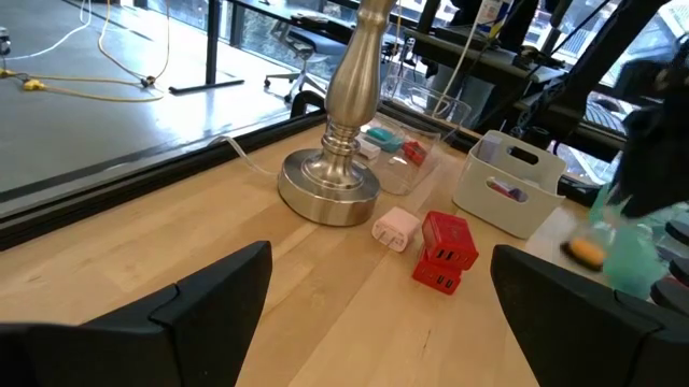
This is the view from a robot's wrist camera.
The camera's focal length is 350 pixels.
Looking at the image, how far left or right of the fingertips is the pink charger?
43 mm right
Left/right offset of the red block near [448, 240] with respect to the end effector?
89 mm right
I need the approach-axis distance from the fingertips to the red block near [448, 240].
Approximately 215 mm
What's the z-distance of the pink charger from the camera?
Approximately 395 mm
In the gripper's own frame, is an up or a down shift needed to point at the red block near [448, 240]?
Down
